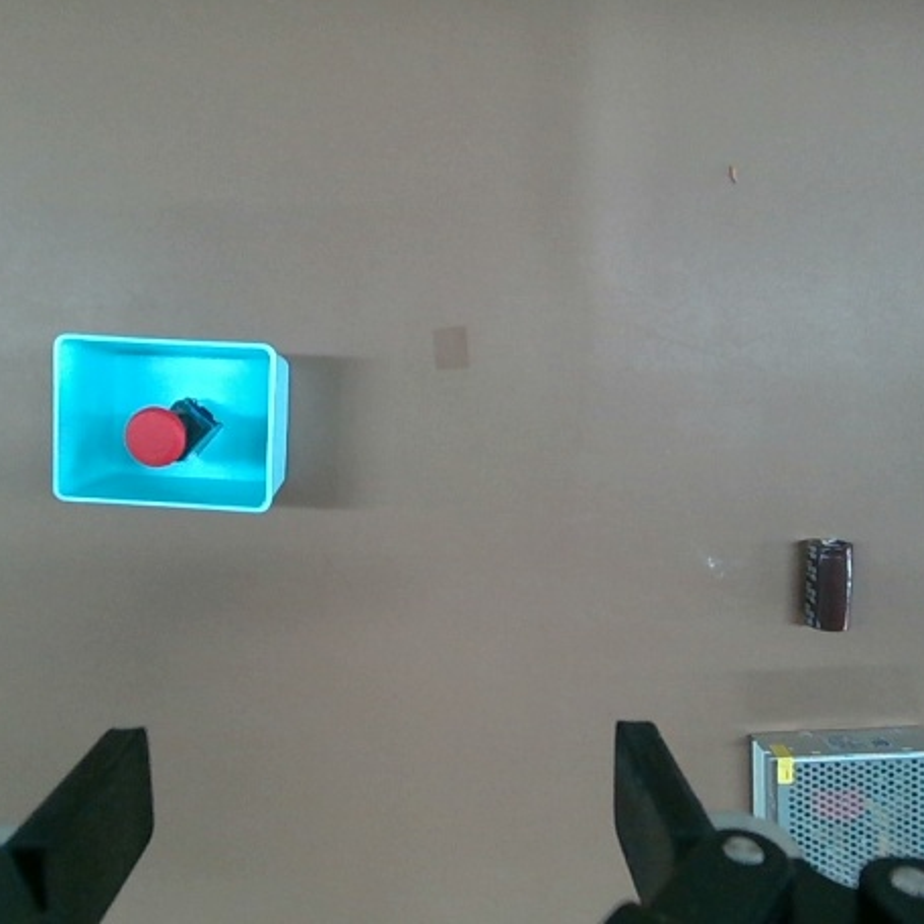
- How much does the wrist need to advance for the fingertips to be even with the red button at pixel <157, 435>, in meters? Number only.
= 0.335
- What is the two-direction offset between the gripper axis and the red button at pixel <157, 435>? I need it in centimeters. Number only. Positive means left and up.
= +16.6, +3.9
